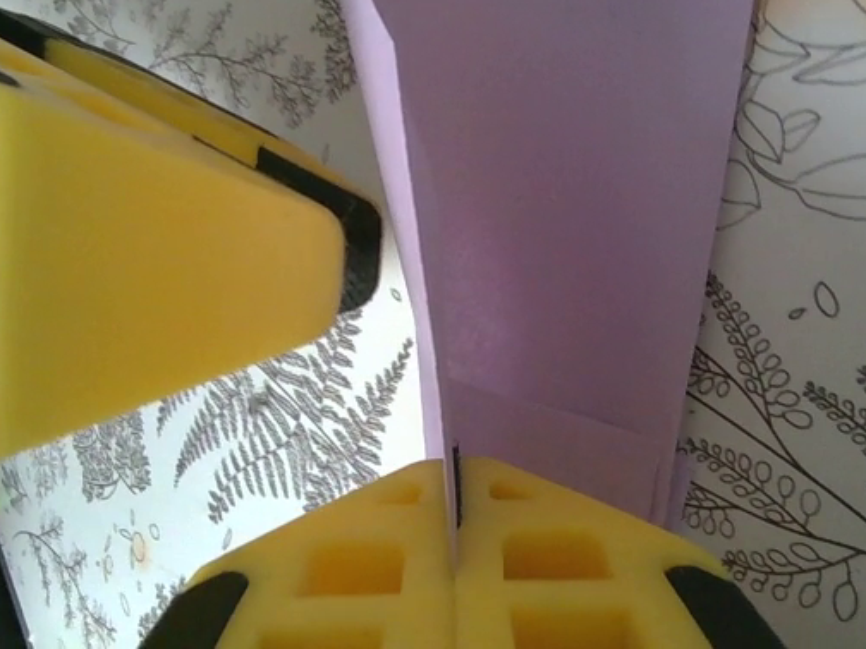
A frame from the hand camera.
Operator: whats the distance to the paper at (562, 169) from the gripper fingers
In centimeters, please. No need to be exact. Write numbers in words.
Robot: five centimetres
